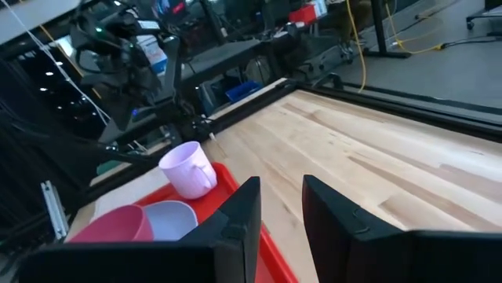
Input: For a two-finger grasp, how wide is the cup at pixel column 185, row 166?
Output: approx. 7.9 cm
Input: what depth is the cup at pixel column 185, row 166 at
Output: approx. 45.5 cm
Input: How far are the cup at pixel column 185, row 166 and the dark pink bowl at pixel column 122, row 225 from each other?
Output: approx. 13.6 cm
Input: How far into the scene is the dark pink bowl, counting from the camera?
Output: approx. 40.7 cm
